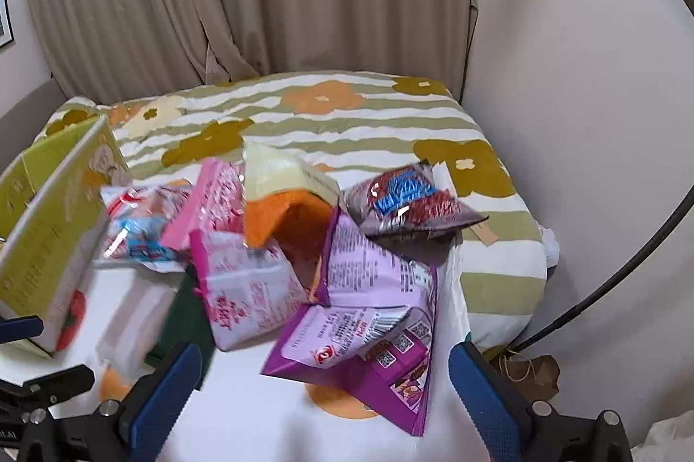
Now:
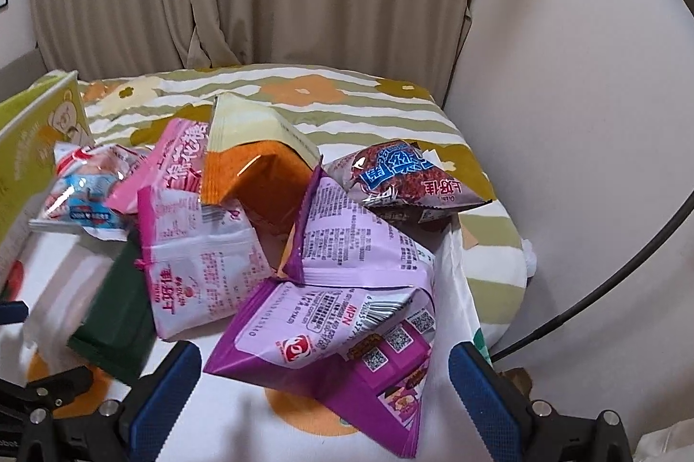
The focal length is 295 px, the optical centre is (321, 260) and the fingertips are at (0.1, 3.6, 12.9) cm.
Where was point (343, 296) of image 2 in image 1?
[357, 315]
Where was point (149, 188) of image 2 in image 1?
[199, 231]
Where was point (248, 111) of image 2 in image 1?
[274, 159]
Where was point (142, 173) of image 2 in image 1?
[188, 212]
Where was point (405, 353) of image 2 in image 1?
[408, 354]
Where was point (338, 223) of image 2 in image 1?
[353, 257]
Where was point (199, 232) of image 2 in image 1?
[246, 266]
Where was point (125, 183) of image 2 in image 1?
[174, 223]
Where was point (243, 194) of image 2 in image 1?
[278, 233]
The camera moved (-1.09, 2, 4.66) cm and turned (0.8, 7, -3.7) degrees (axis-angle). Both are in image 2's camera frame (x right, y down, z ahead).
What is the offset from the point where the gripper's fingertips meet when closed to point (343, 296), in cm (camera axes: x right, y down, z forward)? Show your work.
Same point in image 1: (357, 315)
Lens distortion: small
With the camera's turn undone = (357, 315) rotated by (-0.8, -7, 3.7) degrees = (317, 320)
Parallax in x = 317 − 343 = -26 px
Pixels from centre = 317 − 321 = -4 px
Depth = (focal length × move right − pixels from centre × move ahead) / parallax = (295 × (-1.09) − (-4) × 4.66) / (-26) = (-321.55 − (-18.64)) / (-26) = -302.91 / (-26) = 11.7 cm
Right of the camera = (x − centre x) × depth / focal length = (343 − 321) × 11.7 / 295 = 0.9 cm
Down from the camera = (y − centre y) × depth / focal length = (296 − 260) × 11.7 / 295 = 1.4 cm
From the fingertips = (right, down, depth) − fingertips = (0.9, 1.4, 11.7) − (0.1, 3.6, 12.9) = (0.8, -2.2, -1.2) cm
Would the fingertips close on that exact spot? no
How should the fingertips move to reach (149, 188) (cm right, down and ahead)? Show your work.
Same point in image 1: (199, 231)
Lens distortion: too large to triangulate
Estimated depth ≈ 17.0 cm
Right of the camera ≈ -11.5 cm
Down from the camera ≈ -4.8 cm
From the fingertips = (right, down, depth) − fingertips = (-11.5, -4.8, 17.0) − (0.1, 3.6, 12.9) = (-11.6, -8.4, 4.1) cm
Would the fingertips close on that exact spot? no
